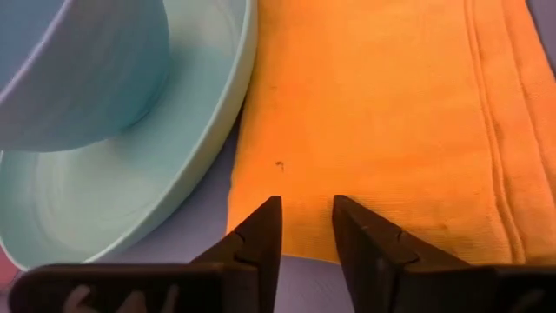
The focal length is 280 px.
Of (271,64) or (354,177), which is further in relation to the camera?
(271,64)

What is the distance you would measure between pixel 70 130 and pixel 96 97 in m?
0.025

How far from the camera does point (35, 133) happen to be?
0.441 ft

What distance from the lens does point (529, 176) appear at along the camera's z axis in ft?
0.257

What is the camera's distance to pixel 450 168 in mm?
89

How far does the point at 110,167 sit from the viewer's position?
0.195 metres

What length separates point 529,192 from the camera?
0.077 m

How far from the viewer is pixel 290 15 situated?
151 millimetres

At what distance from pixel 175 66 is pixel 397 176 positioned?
0.158 meters

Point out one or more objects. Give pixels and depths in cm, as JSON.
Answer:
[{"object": "blue bowl", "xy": [88, 69], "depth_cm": 12.6}, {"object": "cloth", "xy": [373, 114], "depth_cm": 10.8}]

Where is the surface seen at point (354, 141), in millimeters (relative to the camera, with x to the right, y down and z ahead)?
(29, -7, 108)

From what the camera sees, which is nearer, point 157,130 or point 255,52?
point 255,52

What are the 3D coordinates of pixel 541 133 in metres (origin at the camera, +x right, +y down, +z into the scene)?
(0.076, -0.007, 0.080)

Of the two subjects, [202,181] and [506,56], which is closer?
[506,56]

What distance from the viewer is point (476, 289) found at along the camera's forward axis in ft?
0.121

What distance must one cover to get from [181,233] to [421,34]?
15.3cm

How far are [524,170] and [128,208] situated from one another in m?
0.191

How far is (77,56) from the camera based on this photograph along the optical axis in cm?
12.0
